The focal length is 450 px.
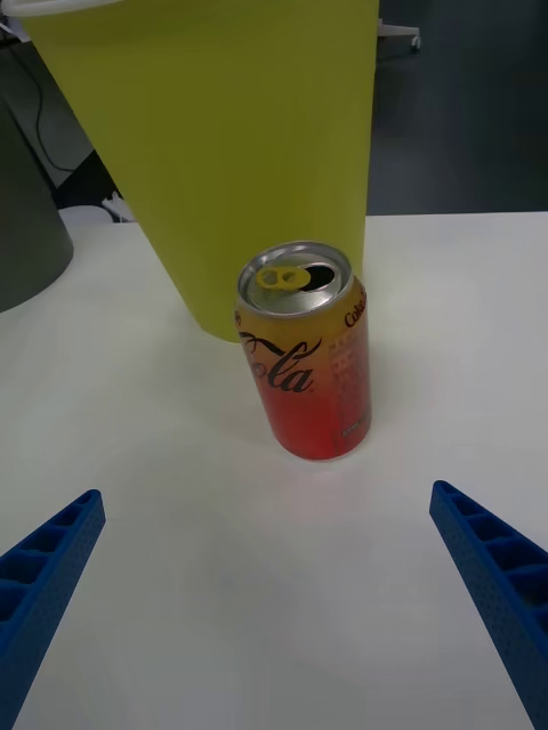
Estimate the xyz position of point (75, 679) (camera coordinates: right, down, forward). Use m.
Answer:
(-0.093, 0.150, 0.213)

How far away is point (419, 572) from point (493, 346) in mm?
164

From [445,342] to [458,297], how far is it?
0.160 feet

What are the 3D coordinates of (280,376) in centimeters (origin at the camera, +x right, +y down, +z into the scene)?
(0.5, 0.4, 21.3)

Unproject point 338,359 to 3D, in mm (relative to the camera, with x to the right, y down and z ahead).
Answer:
(32, -4, 207)

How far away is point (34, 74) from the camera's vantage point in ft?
6.563

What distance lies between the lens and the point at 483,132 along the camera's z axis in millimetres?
1767

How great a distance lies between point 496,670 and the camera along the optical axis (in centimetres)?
18.7

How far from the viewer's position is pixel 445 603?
20.7 centimetres

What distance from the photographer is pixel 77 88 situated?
0.737 feet

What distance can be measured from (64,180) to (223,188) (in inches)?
98.94

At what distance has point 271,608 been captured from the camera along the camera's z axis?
22.0 cm

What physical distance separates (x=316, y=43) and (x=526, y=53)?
2.704 m

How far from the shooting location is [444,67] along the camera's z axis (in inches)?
87.76

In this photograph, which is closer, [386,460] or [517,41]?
[386,460]

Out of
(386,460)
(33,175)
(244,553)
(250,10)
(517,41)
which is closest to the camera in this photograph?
(250,10)

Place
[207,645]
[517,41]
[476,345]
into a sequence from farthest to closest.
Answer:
[517,41]
[476,345]
[207,645]

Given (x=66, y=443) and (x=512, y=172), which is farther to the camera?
(x=512, y=172)

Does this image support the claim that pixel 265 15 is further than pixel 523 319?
No

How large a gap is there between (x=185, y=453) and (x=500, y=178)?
1.680 metres

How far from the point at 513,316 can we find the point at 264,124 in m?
0.218

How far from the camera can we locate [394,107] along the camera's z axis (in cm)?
203.5

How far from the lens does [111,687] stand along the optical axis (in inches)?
8.19
